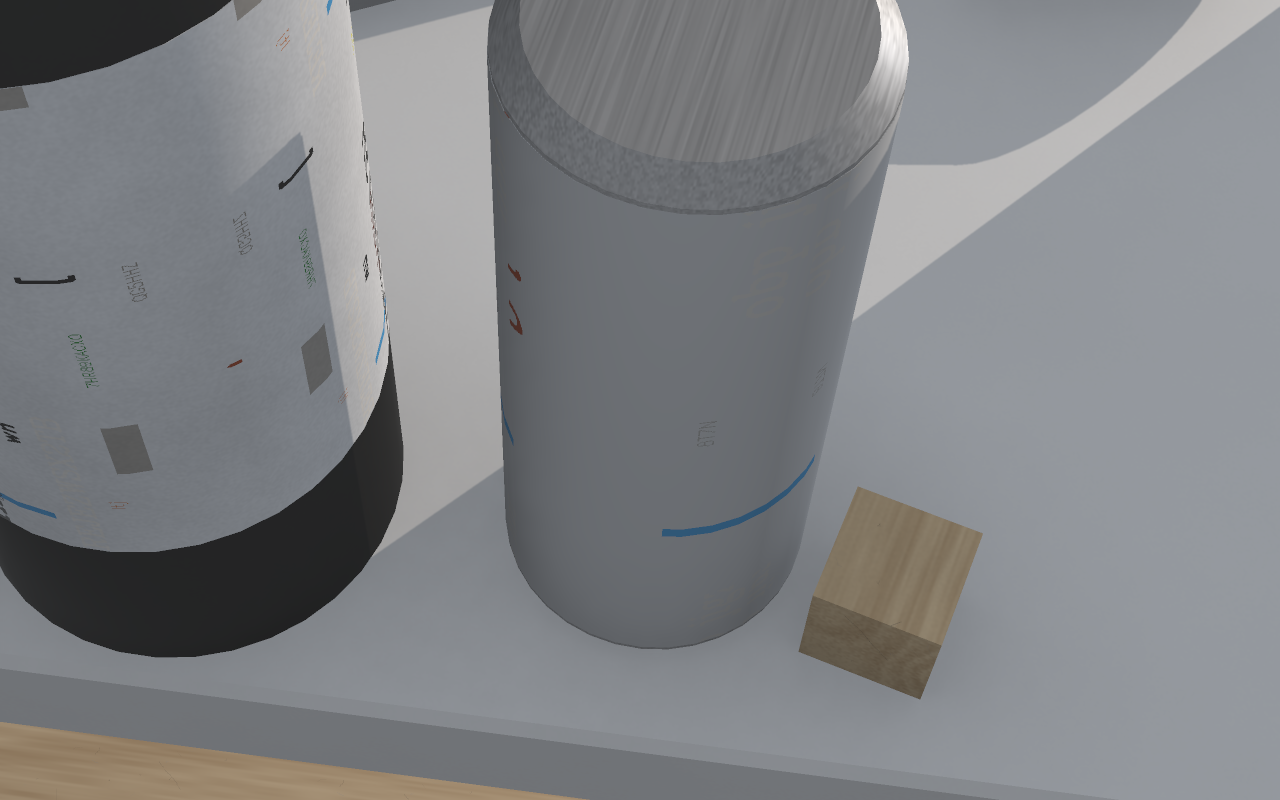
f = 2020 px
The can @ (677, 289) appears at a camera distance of 25.4 cm.
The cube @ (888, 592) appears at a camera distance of 33.4 cm.
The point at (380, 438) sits 33.8 cm from the camera.
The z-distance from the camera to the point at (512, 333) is 28.9 cm.
